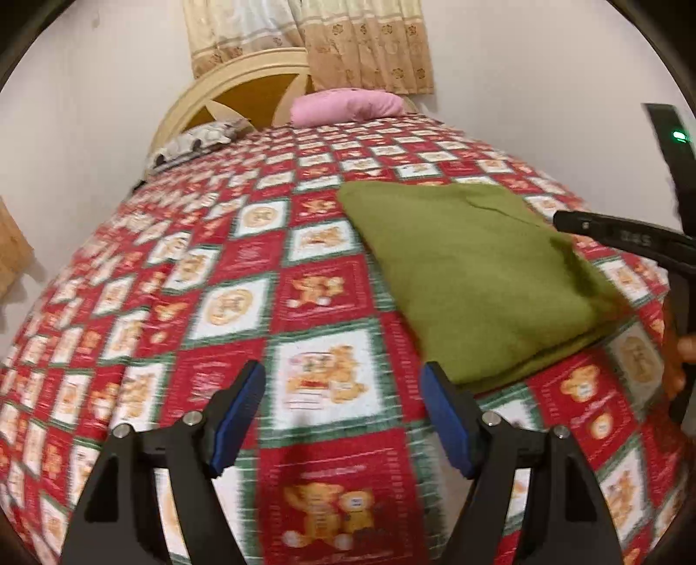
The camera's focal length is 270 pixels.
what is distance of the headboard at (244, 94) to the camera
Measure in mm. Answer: 1197
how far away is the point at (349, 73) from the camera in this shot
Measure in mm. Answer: 1175
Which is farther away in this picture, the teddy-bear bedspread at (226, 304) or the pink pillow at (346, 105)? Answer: pink pillow
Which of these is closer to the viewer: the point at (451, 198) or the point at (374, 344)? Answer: point at (374, 344)
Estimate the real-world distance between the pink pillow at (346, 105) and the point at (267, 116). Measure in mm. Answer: 652
